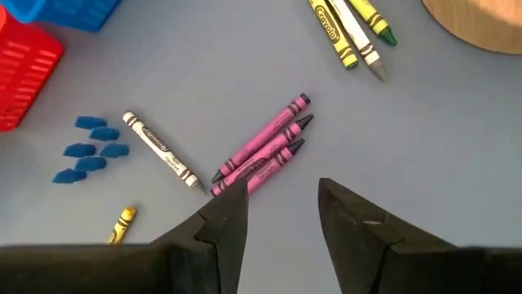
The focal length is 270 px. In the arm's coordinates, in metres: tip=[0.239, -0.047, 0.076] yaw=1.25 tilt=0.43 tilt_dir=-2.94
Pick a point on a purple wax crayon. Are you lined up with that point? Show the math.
Purple wax crayon: pixel (258, 159)
Going straight down, the gripper lands at: (301, 174)
Error right in the image ~ -0.029 m
Error up in the image ~ 0.010 m
Image right, in the arm's axes = (cos(yaw), sin(yaw)) = (cos(1.25), sin(1.25)) = (0.315, 0.949)
Image up, in the arm's axes = (-sin(yaw), cos(yaw)) = (-0.949, 0.315)
Move = error right * image right + error up * image up = -0.029 * (0.315, 0.949) + 0.010 * (-0.949, 0.315) = (-0.019, -0.024) m
Target = tip + move = (0.239, -0.047) + (-0.019, -0.024) = (0.220, -0.071) m
Length of the move = sqrt((-0.019)**2 + (-0.024)**2) = 0.031 m
Lined up (within 0.02 m)? 0.031 >= 0.02, so no
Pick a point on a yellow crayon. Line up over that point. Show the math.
Yellow crayon: pixel (338, 37)
Going straight down, the gripper lands at: (301, 174)
Error right in the image ~ 0.025 m
Error up in the image ~ 0.092 m
Image right, in the arm's axes = (cos(yaw), sin(yaw)) = (cos(1.25), sin(1.25)) = (0.315, 0.949)
Image up, in the arm's axes = (-sin(yaw), cos(yaw)) = (-0.949, 0.315)
Move = error right * image right + error up * image up = 0.025 * (0.315, 0.949) + 0.092 * (-0.949, 0.315) = (-0.079, 0.053) m
Target = tip + move = (0.239, -0.047) + (-0.079, 0.053) = (0.160, 0.006) m
Length of the move = sqrt((-0.079)**2 + 0.053**2) = 0.095 m
Lined up already (within 0.02 m)? 0.095 >= 0.02, so no
